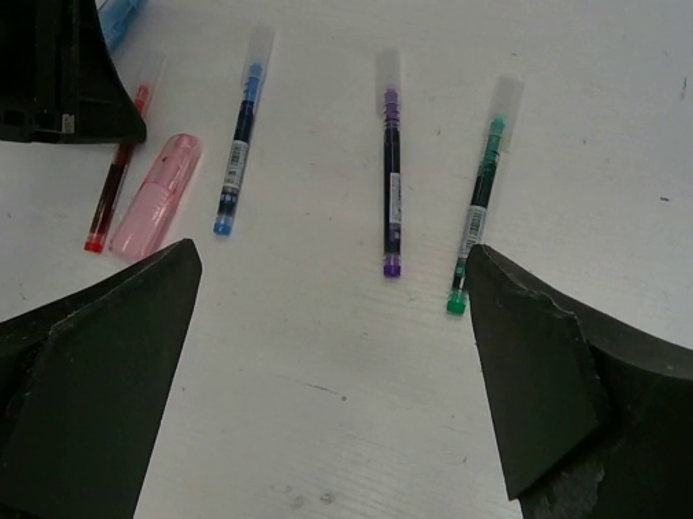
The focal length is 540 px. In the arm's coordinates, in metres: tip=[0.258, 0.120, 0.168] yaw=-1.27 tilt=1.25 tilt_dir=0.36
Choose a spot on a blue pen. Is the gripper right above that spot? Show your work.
Blue pen: at (263, 35)
Spot straight below the gripper: (390, 327)
Error right in the picture ≈ -0.082 m
Error up in the picture ≈ 0.192 m
Picture right, in the arm's axes = (cos(yaw), sin(yaw)) = (cos(-1.27), sin(-1.27)) = (0.296, -0.955)
Picture up, in the arm's axes = (-sin(yaw), cos(yaw)) = (0.955, 0.296)
Move = error right * picture right + error up * picture up = -0.082 * (0.296, -0.955) + 0.192 * (0.955, 0.296) = (0.159, 0.135) m
Goal = tip + move = (0.258, 0.120) + (0.159, 0.135) = (0.417, 0.255) m
Length of the move = sqrt(0.159^2 + 0.135^2) = 0.209 m
Lined up (within 0.02 m)? 0.209 >= 0.02, so no
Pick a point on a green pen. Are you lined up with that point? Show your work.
Green pen: at (508, 96)
Spot straight below the gripper: (390, 327)
Error right in the picture ≈ 0.073 m
Error up in the picture ≈ 0.132 m
Picture right, in the arm's axes = (cos(yaw), sin(yaw)) = (cos(-1.27), sin(-1.27)) = (0.296, -0.955)
Picture up, in the arm's axes = (-sin(yaw), cos(yaw)) = (0.955, 0.296)
Move = error right * picture right + error up * picture up = 0.073 * (0.296, -0.955) + 0.132 * (0.955, 0.296) = (0.148, -0.031) m
Goal = tip + move = (0.258, 0.120) + (0.148, -0.031) = (0.406, 0.089) m
Length of the move = sqrt(0.148^2 + (-0.031)^2) = 0.151 m
Lined up (within 0.02 m)? 0.151 >= 0.02, so no
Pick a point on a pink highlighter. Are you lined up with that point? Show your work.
Pink highlighter: at (138, 238)
Spot straight below the gripper: (390, 327)
Error right in the picture ≈ -0.147 m
Error up in the picture ≈ 0.051 m
Picture right, in the arm's axes = (cos(yaw), sin(yaw)) = (cos(-1.27), sin(-1.27)) = (0.296, -0.955)
Picture up, in the arm's axes = (-sin(yaw), cos(yaw)) = (0.955, 0.296)
Move = error right * picture right + error up * picture up = -0.147 * (0.296, -0.955) + 0.051 * (0.955, 0.296) = (0.005, 0.155) m
Goal = tip + move = (0.258, 0.120) + (0.005, 0.155) = (0.263, 0.275) m
Length of the move = sqrt(0.005^2 + 0.155^2) = 0.155 m
Lined up (within 0.02 m)? 0.155 >= 0.02, so no
